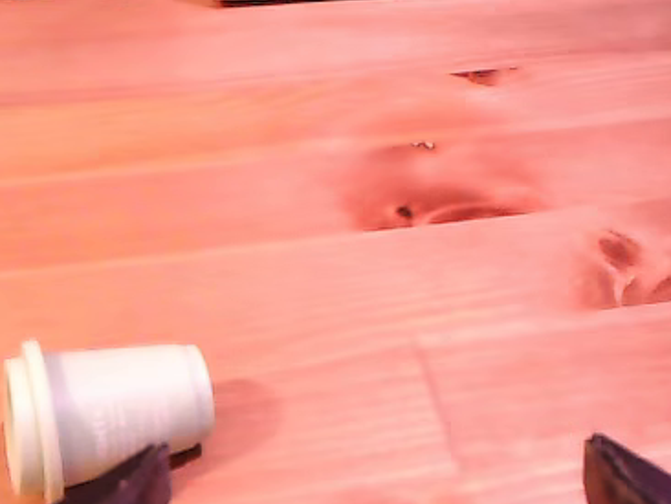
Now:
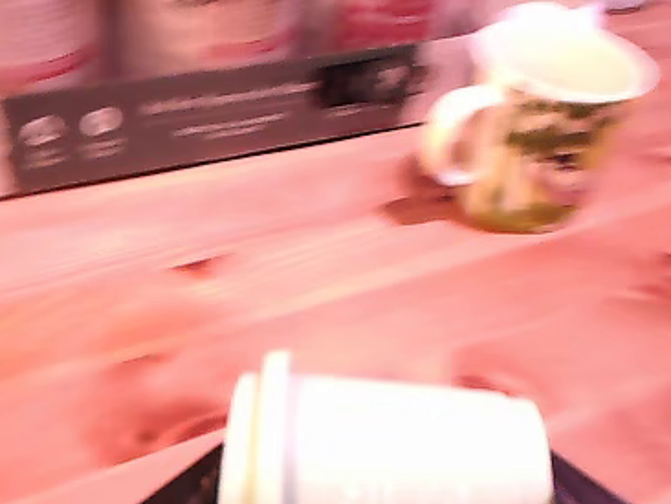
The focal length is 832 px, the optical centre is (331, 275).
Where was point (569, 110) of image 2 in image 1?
out of view
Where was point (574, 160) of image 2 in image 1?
out of view
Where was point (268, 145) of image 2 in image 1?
out of view
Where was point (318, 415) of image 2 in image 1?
moved
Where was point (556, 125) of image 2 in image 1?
out of view
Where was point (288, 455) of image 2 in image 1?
moved
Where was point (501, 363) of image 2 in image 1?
out of view
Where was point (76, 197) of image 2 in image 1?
[364, 6]
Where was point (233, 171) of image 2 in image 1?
out of view
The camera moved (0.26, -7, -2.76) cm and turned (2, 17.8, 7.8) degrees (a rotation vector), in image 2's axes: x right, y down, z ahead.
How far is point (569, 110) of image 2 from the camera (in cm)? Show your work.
Same point in image 1: out of view, so can't triangulate
Depth ≈ 37.0 cm
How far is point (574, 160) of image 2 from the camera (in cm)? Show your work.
Same point in image 1: out of view, so can't triangulate
Depth ≈ 40.0 cm
